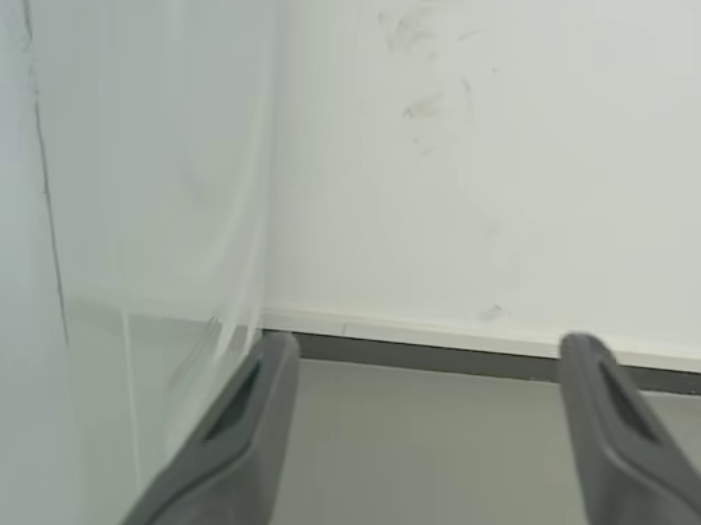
Query: Checking: how far is the spot at x=101, y=359 from my camera right now? Roughly is fine. Reply in plain English.
Result: 11 inches.
Query: Using depth, how far is the spot at x=544, y=516 from the spot at x=254, y=298? Roughly is fine. Reply in plain English.
Result: Around 16 inches, point to point.
Query: The spot at x=4, y=24 vs the spot at x=254, y=298: is the first one nearer the camera?
Result: yes
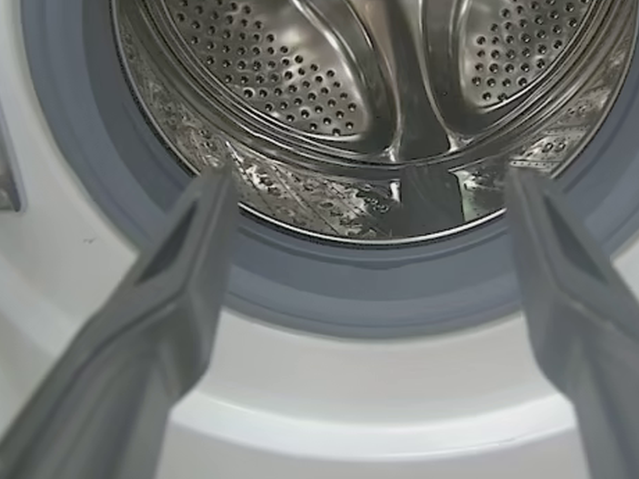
Query: Checking: how far is the spot at x=466, y=461 from my camera right now? Roughly is fine. Reply in plain English.
Result: 18 inches.
Query: Using depth, how far is the spot at x=466, y=461 from the spot at x=560, y=46? Roughly is fine. Reply in plain English.
Result: Around 18 inches, point to point.
Query: The spot at x=504, y=60 vs the spot at x=625, y=131: is the first one nearer the camera?
Result: no
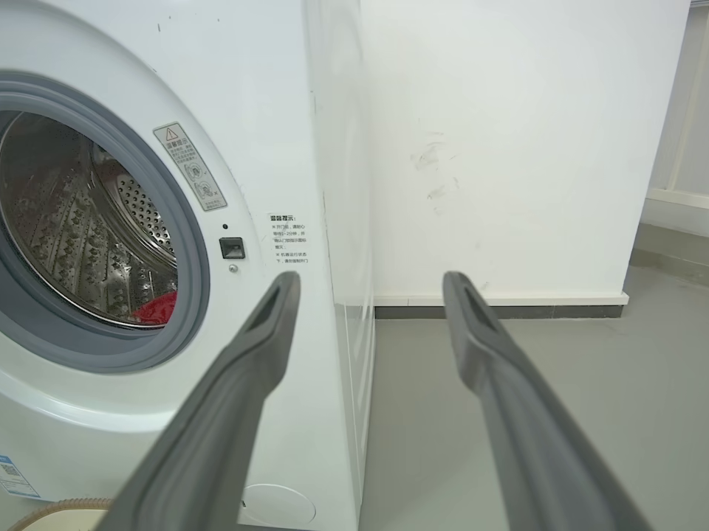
Query: Checking: how far is the spot at x=522, y=322 from my camera right now? Roughly is fine. Reply in plain English.
Result: 41 inches.
Query: Using depth, how far is the spot at x=379, y=173 from the spot at x=557, y=322? Roughly is fine. Reply in plain English.
Result: Around 26 inches, point to point.
Query: The spot at x=580, y=169 vs the spot at x=557, y=322: is the first one nearer the camera?
Result: yes
